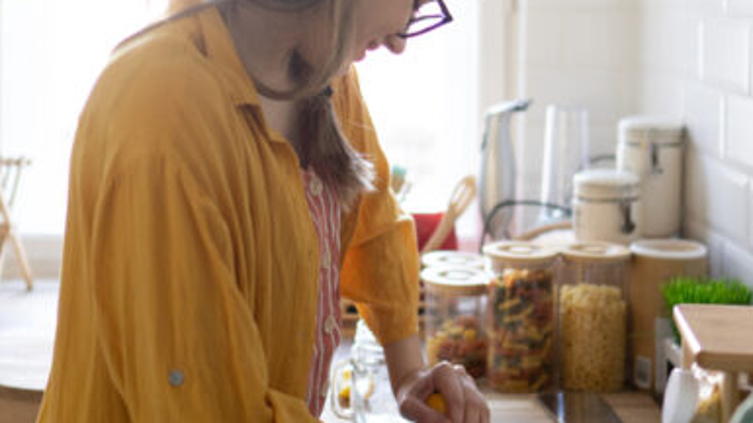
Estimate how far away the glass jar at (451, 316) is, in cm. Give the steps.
Endpoints: (477, 256), (473, 378)
True size ≈ 18.3 cm
Apparent size = sqrt((477 - 473)^2 + (378 - 256)^2) = 122 px
Focal length ≈ 1190 px
Depth = focal length * true size / apparent size = 1190 * 18.3 / 122 = 178.5 cm
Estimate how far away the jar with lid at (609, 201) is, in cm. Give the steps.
Endpoints: (605, 168), (606, 243)
True size ≈ 12.1 cm
Apparent size = sqrt((606 - 605)^2 + (243 - 168)^2) = 75 px
Depth = focal length * true size / apparent size = 1190 * 12.1 / 75 = 192.0 cm
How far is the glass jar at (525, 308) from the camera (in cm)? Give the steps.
Endpoints: (520, 241), (520, 393)
True size ≈ 22.0 cm
Apparent size = 393 - 241 = 152 px
Depth = focal length * true size / apparent size = 1190 * 22.0 / 152 = 172.2 cm
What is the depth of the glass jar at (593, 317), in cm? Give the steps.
Endpoints: (594, 242), (590, 393)
True size ≈ 22.0 cm
Apparent size = sqrt((594 - 590)^2 + (393 - 242)^2) = 151 px
Depth = focal length * true size / apparent size = 1190 * 22.0 / 151 = 173.4 cm
